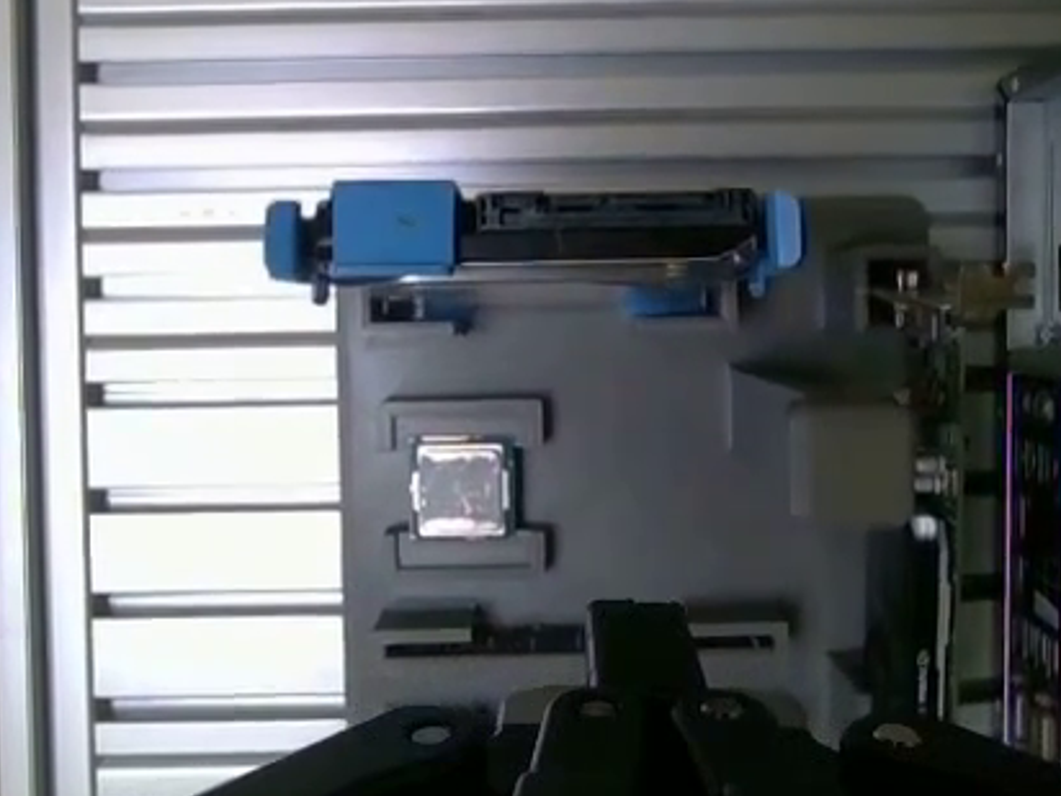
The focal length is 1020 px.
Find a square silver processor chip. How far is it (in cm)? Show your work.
Position in the image: (464, 475)
Opposite edges: (460, 439), (460, 539)
Apparent size = 539 - 439 = 100 px
True size ≈ 3.5 cm
Distance from the camera = focal length · true size / apparent size = 1020 · 3.5 / 100 = 35.7 cm
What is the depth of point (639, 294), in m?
0.346
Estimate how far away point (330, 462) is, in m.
0.375
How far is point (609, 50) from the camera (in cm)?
37.5
